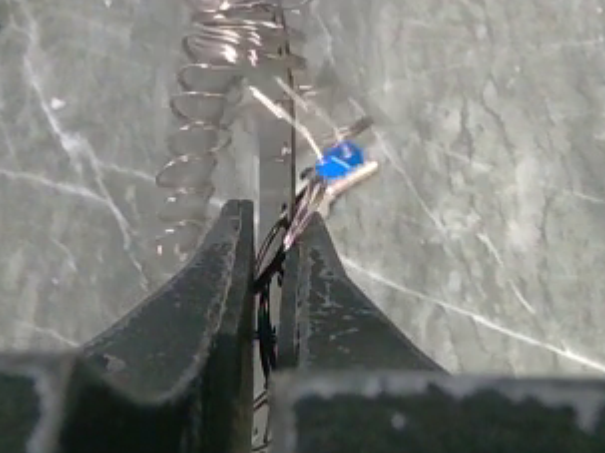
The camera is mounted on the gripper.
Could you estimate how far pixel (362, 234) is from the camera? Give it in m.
About 0.40 m from the camera.
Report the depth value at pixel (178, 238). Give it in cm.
42 cm, roughly.
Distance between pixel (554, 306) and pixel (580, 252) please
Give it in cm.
The distance is about 3 cm.
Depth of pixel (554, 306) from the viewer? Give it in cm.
Maybe 36 cm.
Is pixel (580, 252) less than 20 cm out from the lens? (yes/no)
no
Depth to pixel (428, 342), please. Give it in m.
I'd estimate 0.37 m.
